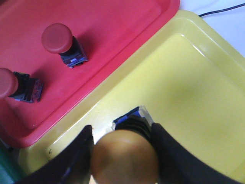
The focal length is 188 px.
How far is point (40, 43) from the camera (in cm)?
32.7
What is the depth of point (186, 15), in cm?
28.3
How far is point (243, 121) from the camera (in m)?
0.275
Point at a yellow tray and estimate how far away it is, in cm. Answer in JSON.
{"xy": [199, 88], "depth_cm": 28.7}
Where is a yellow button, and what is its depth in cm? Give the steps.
Location: (125, 155)
Endpoints: (91, 156), (156, 156)
Apparent span = 156 - 91 = 65 px
Actual span ≈ 3.2 cm
Depth = focal length * actual span / apparent span = 188 * 3.2 / 65 = 9.3 cm
